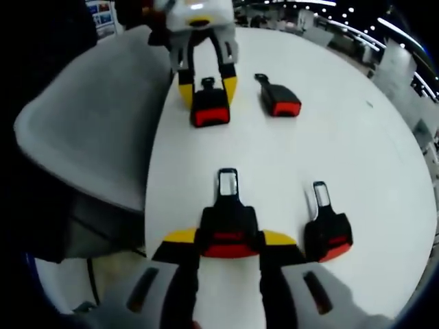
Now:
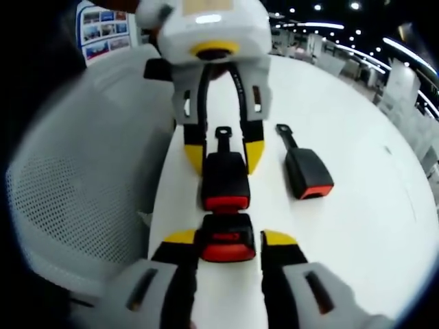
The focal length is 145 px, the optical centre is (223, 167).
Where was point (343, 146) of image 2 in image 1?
[319, 91]
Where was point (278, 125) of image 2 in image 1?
[256, 74]
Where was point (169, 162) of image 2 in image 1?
[167, 103]
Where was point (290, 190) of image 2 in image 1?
[266, 112]
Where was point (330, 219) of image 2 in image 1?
[304, 134]
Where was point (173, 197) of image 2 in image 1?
[171, 122]
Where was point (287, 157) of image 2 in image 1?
[261, 90]
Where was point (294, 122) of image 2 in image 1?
[271, 73]
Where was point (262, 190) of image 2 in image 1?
[241, 111]
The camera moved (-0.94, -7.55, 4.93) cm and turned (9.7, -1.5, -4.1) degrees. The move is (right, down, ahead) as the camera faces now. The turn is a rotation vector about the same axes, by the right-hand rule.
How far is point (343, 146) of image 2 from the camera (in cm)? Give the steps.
Match in image 1: (319, 91)
Lens distortion: too large to triangulate
Estimated depth ≈ 23.0 cm
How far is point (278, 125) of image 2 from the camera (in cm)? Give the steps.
Match in image 1: (256, 74)
Lens distortion: too large to triangulate
Estimated depth ≈ 25.1 cm
